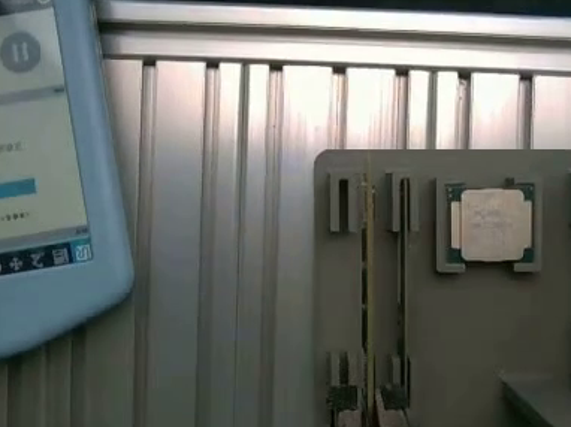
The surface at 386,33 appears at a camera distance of 36.8 centimetres.
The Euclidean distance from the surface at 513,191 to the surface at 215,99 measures 19.2 centimetres.
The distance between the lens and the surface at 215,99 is 37.5 centimetres.
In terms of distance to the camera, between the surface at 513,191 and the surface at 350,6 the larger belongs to the surface at 350,6.
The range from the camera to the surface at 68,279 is 34.0 centimetres.
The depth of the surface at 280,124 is 37.2 centimetres.
